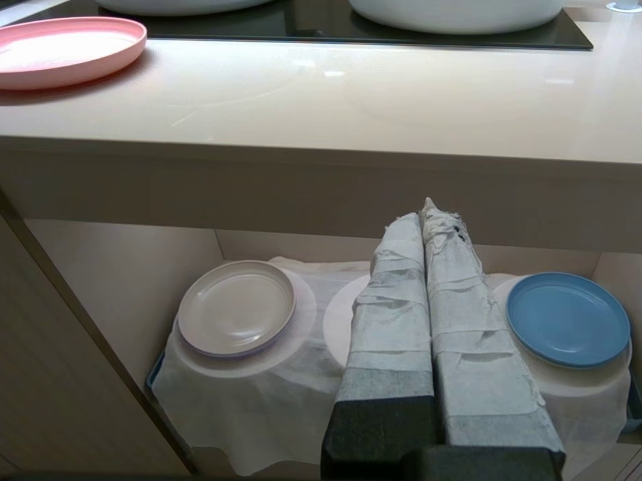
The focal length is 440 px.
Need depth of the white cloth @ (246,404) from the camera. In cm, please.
The depth is 67.5 cm.
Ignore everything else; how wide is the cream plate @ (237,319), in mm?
191 mm wide.
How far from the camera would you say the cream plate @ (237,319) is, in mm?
Roughly 738 mm from the viewpoint.
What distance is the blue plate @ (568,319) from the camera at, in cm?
Roughly 73.8 cm.
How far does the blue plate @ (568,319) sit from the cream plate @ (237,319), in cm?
55.3 cm or so.
